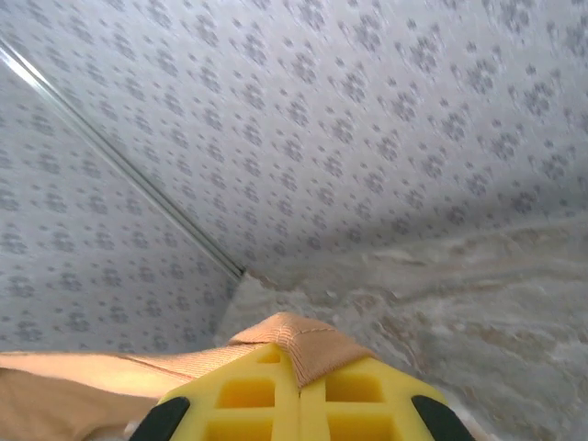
[request] How far away does the spot at (x=412, y=174) sit from the point where this was shot?
[reply] The spot at (x=412, y=174) sits about 66.6 cm away.
[request] depth of the spot at (x=322, y=197)
[reply] Somewhere near 78.5 cm.
[request] Okay, the spot at (x=444, y=38) versus the spot at (x=220, y=106): which one's closer to the camera?
[reply] I'd say the spot at (x=444, y=38).
[request] Which one's nearer, the spot at (x=293, y=129) or the spot at (x=550, y=26)?
[reply] The spot at (x=550, y=26), I think.
[request] How far into the scene is the spot at (x=26, y=116), counting from the camera?
[reply] It's 75.1 cm away.
